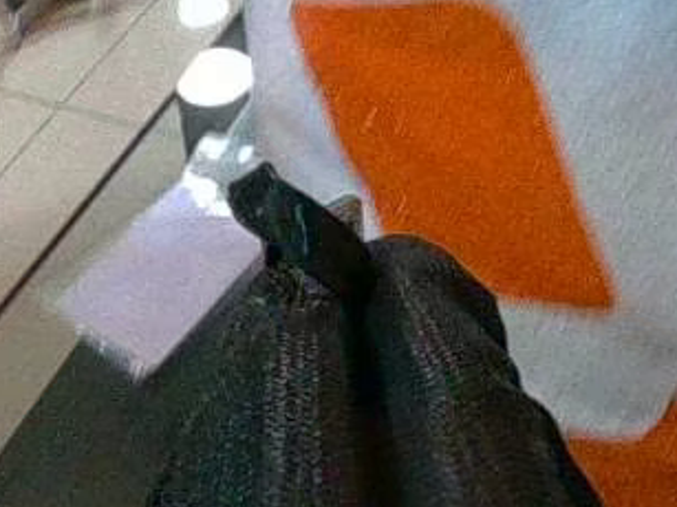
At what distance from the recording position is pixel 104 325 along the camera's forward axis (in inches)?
12.65

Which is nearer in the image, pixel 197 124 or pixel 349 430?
pixel 349 430

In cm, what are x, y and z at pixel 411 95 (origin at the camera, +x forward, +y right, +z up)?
(14.0, 1.1, 2.5)

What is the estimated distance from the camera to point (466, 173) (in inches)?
5.62

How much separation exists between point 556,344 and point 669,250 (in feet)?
0.11

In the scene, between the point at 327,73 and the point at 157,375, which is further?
the point at 157,375

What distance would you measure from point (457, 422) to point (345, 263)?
0.091 ft

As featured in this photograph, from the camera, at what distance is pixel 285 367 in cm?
7.1

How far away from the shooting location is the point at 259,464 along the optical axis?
63 millimetres

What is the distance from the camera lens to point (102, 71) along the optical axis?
4.174 feet

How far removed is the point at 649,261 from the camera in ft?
0.42

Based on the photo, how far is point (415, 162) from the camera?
149 mm

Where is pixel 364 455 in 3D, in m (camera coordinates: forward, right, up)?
(0.068, 0.002, -0.015)

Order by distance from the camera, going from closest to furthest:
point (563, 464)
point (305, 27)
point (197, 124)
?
point (563, 464), point (305, 27), point (197, 124)

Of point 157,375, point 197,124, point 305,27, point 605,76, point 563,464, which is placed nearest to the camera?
point 563,464

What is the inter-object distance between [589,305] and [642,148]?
0.03 metres

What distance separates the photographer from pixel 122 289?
332mm

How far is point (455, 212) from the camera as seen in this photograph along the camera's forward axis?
0.491 ft

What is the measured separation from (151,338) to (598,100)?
229 millimetres

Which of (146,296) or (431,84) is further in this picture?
(146,296)

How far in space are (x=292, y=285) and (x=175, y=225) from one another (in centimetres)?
27.3

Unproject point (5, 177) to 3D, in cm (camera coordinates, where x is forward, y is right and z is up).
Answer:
(114.1, -43.8, 10.0)

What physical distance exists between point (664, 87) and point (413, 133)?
1.75 inches
